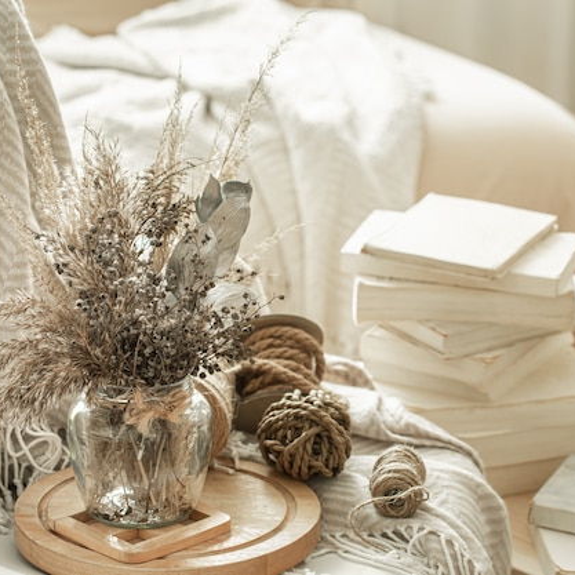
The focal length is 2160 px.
* **depth to the glass vase:** 1.56 m.
* **distance from the twine ball at (306,435) to the small wooden coaster at (142,538):** 0.17 m.
* **further back: the small wooden coaster at (142,538) or the stack of white book at (490,334):** The stack of white book.
* **the dried flower bouquet z-depth:** 1.53 m.
* **the twine ball at (306,435) distance from viewpoint:** 1.68 m.
